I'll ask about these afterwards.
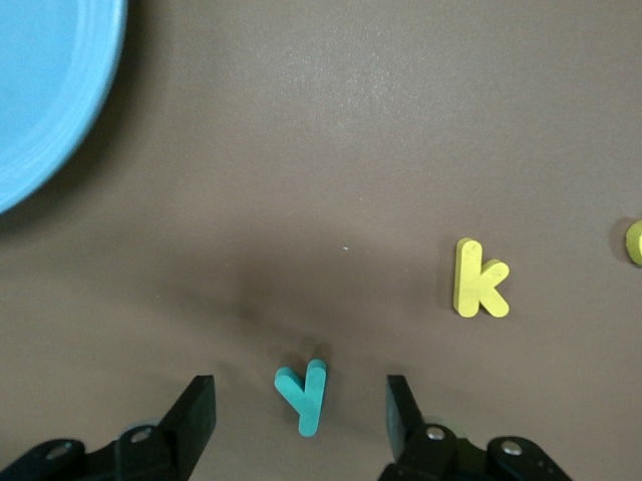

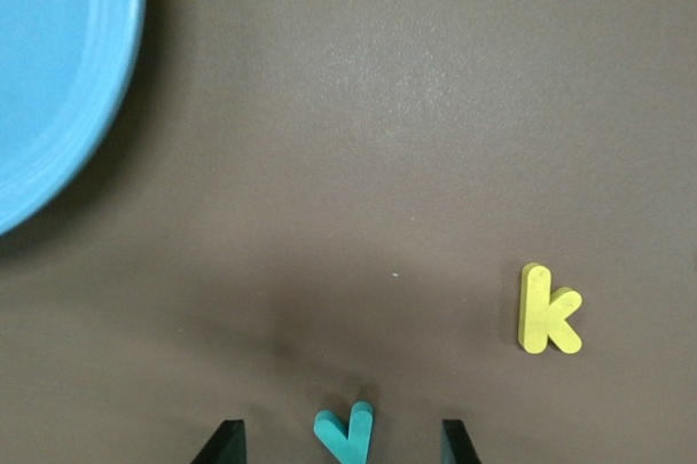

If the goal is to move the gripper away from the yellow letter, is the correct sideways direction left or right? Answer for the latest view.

Left

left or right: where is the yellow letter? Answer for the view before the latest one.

Right

